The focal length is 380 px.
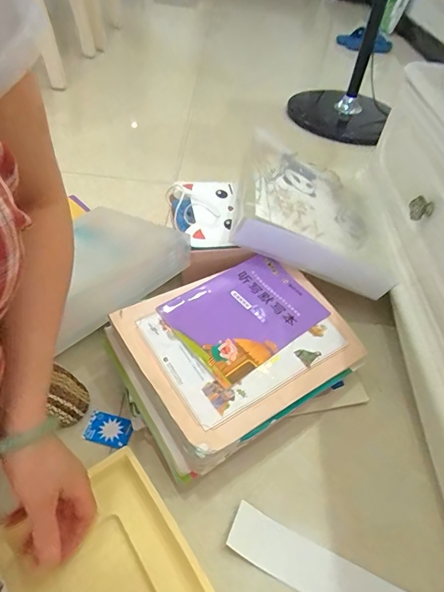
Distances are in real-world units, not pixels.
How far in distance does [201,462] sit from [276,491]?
12.9 cm

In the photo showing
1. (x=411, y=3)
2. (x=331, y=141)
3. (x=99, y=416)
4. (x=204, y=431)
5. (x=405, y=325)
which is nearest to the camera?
(x=204, y=431)

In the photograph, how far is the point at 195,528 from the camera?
1.363ft

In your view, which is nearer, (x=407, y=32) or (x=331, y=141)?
(x=331, y=141)

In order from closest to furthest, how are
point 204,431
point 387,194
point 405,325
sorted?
point 204,431, point 405,325, point 387,194

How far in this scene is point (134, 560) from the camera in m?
0.39

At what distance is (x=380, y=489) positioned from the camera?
0.47 meters

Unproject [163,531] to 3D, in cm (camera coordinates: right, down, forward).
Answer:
(-6.3, 25.2, 40.2)

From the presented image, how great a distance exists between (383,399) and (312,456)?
0.14 metres

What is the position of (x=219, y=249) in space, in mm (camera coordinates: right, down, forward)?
(-3, -71, 578)

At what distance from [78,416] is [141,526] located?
152 mm

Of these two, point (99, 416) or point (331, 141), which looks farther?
point (331, 141)

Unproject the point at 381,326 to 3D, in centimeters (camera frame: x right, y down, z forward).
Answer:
(27.5, 5.2, 64.5)

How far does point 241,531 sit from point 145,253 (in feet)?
1.31

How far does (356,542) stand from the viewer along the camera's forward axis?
42.9cm

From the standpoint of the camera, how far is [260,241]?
69.0cm

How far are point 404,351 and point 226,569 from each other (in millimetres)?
377

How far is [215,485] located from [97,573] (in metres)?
0.15

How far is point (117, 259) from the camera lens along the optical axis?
60.5cm

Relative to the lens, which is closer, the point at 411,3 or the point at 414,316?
the point at 414,316

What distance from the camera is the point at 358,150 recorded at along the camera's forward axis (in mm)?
1079

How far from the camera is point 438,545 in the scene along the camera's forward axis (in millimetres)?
430

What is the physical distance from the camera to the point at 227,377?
0.45 m
